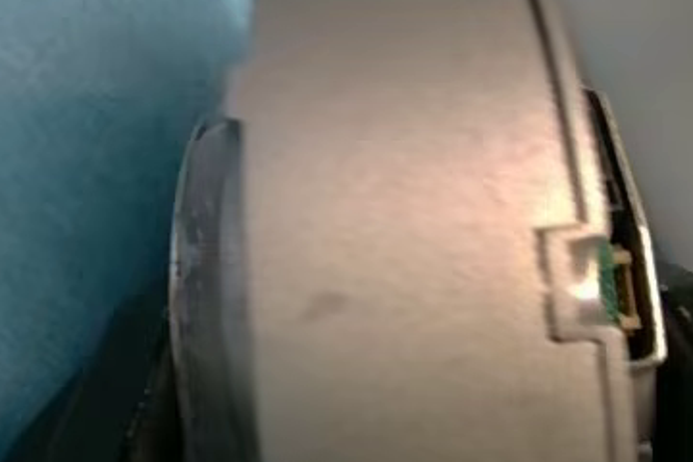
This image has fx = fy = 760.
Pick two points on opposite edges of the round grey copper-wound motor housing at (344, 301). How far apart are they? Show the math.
Physical size ~ 3.8 cm
Opposite edges: (171, 322), (598, 271)
Size in pixels = sqrt((598 - 171)**2 + (322 - 271)**2) = 430 px
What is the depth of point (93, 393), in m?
0.07
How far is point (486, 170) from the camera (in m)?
0.06
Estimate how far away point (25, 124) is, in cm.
9.7
